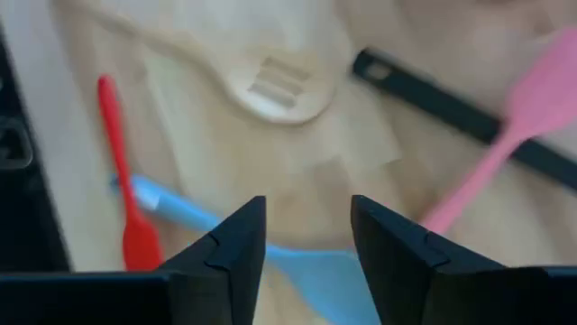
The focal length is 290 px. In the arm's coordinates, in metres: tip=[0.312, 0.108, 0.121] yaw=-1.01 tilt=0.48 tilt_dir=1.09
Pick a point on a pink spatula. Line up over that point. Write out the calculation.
Pink spatula: at (542, 102)
Spot straight below the gripper: (342, 193)
Gap right in the picture: about 0.126 m
Gap up in the picture: about 0.059 m
Picture right, in the arm's axes = (cos(yaw), sin(yaw)) = (cos(-1.01), sin(-1.01)) = (0.532, -0.847)
Picture up, in the arm's axes = (-sin(yaw), cos(yaw)) = (0.847, 0.532)
Move = gap right * picture right + gap up * picture up = 0.126 * (0.532, -0.847) + 0.059 * (0.847, 0.532) = (0.117, -0.075) m
New position = tip + move = (0.312, 0.108) + (0.117, -0.075) = (0.429, 0.033) m
Length of the move = sqrt(0.117^2 + (-0.075)^2) = 0.139 m
Lined up to begin with (within 0.02 m)? 0.139 >= 0.02, so no
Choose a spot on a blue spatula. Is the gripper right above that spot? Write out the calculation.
Blue spatula: at (323, 272)
Spot straight below the gripper: (342, 193)
Gap right in the picture: about -0.014 m
Gap up in the picture: about -0.058 m
Picture right, in the arm's axes = (cos(yaw), sin(yaw)) = (cos(-1.01), sin(-1.01)) = (0.532, -0.847)
Picture up, in the arm's axes = (-sin(yaw), cos(yaw)) = (0.847, 0.532)
Move = gap right * picture right + gap up * picture up = -0.014 * (0.532, -0.847) + (-0.058) * (0.847, 0.532) = (-0.057, -0.019) m
New position = tip + move = (0.312, 0.108) + (-0.057, -0.019) = (0.255, 0.089) m
Length of the move = sqrt((-0.057)^2 + (-0.019)^2) = 0.060 m
Lined up (within 0.02 m)? 0.060 >= 0.02, so no
